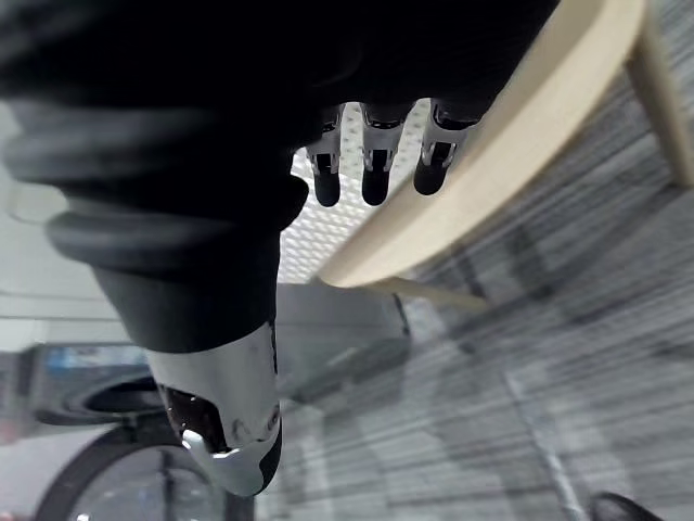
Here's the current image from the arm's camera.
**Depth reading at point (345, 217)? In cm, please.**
33.7

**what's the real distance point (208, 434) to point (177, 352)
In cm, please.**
2.7

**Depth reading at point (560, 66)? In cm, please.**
19.3

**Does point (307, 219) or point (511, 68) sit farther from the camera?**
point (307, 219)

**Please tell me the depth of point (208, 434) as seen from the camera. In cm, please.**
8.2

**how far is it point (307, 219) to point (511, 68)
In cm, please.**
28.7

